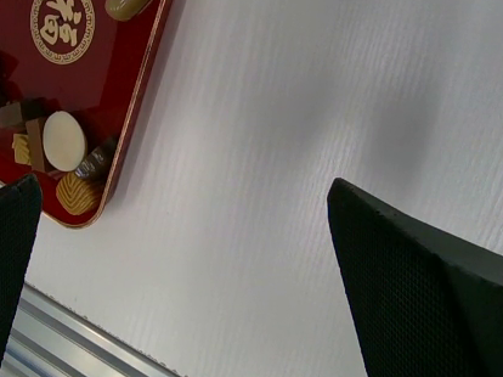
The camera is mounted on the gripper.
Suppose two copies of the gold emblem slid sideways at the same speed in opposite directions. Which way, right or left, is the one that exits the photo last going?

right

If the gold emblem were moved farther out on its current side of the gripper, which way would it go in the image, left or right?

left

